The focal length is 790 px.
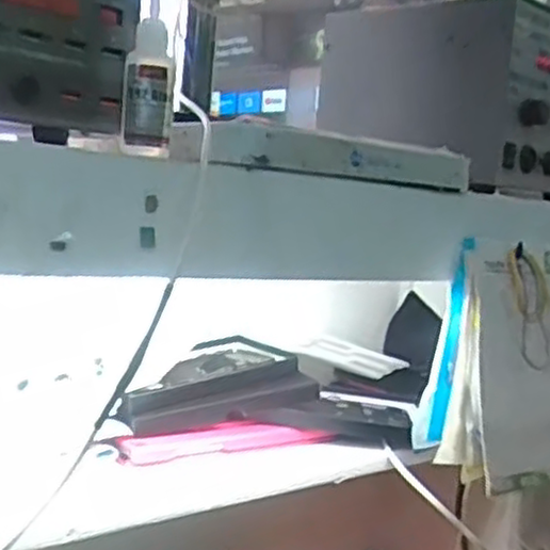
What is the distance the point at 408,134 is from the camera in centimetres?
74.9

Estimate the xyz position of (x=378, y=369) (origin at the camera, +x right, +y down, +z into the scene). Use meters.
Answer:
(0.101, 0.092, 0.762)

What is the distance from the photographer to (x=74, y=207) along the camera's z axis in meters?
0.36

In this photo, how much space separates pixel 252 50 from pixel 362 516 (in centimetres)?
181.9

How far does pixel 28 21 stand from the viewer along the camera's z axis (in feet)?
1.24

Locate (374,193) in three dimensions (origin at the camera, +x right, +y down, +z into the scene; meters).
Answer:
(0.061, -0.050, 0.485)

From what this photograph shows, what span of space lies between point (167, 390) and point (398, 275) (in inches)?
9.71

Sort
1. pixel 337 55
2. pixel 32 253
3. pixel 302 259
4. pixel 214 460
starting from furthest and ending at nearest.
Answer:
pixel 337 55 > pixel 214 460 > pixel 302 259 > pixel 32 253

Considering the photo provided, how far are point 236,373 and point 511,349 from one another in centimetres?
26.4

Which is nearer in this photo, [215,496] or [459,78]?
[215,496]

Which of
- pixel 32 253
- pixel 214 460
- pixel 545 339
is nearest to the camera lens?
pixel 32 253

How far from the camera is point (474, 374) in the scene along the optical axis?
516mm

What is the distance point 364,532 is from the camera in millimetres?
996

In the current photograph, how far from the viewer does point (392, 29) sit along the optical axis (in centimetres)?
73.5

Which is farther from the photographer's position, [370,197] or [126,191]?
[370,197]

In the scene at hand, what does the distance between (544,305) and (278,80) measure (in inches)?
76.67

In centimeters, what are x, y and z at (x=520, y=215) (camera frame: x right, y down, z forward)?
(18.3, -4.4, 58.3)

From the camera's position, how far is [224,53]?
2.57m

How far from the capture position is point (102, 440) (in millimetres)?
616

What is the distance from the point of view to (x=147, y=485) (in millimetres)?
587

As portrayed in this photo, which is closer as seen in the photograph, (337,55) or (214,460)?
(214,460)

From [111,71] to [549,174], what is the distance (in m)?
0.46

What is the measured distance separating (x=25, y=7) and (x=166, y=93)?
3.00 inches
